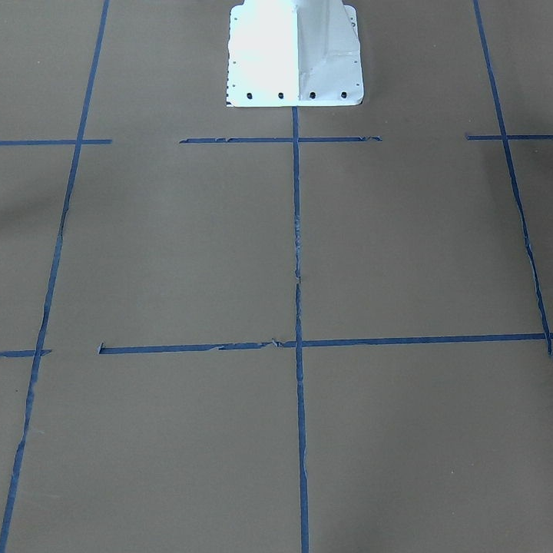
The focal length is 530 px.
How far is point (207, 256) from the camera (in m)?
0.888
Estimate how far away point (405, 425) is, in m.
0.789
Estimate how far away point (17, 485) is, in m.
0.735
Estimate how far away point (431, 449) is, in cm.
77.8
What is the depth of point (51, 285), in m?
0.855
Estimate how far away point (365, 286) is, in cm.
88.1
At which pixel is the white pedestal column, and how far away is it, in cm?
(283, 54), 99.5 cm
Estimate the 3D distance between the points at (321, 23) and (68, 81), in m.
0.503
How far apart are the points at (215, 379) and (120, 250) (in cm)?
27.7
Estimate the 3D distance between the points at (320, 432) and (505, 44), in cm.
88.9
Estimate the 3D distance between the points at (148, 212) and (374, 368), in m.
0.471
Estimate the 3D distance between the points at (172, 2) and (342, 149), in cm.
51.4
